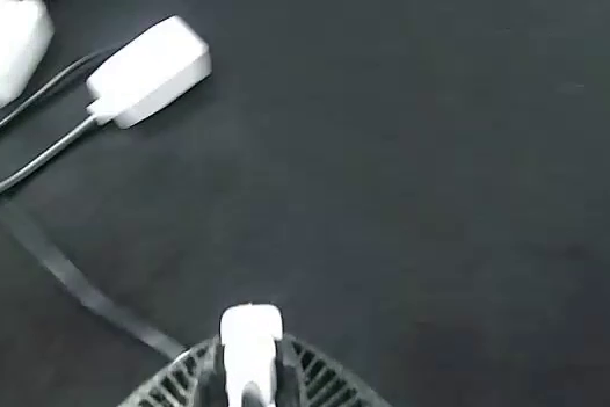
length the small white plug at (x=165, y=60) please
Options: 16 millimetres | 135 millimetres | 33 millimetres | 67 millimetres
Answer:
67 millimetres
Give me the range from the camera to the small white plug at (x=165, y=60).
Options: 263 millimetres | 187 millimetres | 370 millimetres
Answer:
263 millimetres
